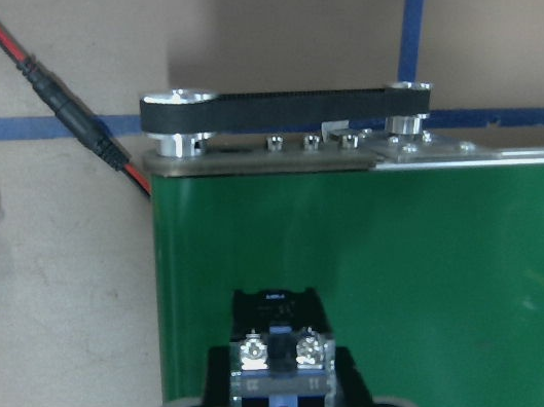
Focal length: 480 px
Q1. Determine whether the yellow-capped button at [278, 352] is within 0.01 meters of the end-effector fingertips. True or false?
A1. false

